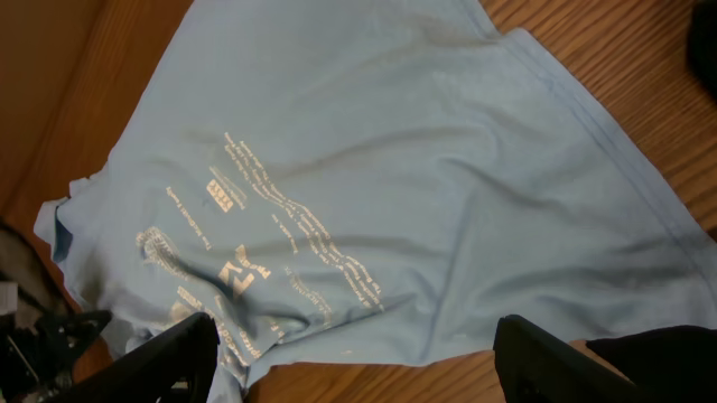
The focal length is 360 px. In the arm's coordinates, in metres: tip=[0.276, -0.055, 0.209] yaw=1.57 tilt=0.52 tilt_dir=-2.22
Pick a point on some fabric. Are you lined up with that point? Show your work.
Fabric: at (372, 188)
Where the gripper would land: (469, 214)
Gap right in the picture: about -0.085 m
Gap up in the picture: about 0.016 m
Picture right, in the arm's axes = (cos(yaw), sin(yaw)) = (cos(1.57), sin(1.57)) = (0.001, 1.000)
Picture up, in the arm's axes = (-sin(yaw), cos(yaw)) = (-1.000, 0.001)
Move = gap right * picture right + gap up * picture up = -0.085 * (0.001, 1.000) + 0.016 * (-1.000, 0.001) = (-0.016, -0.085) m
New position = tip + move = (0.276, -0.055) + (-0.016, -0.085) = (0.260, -0.140) m
Distance to move = sqrt((-0.016)^2 + (-0.085)^2) = 0.086 m
Lined up (within 0.02 m)? 0.086 >= 0.02, so no
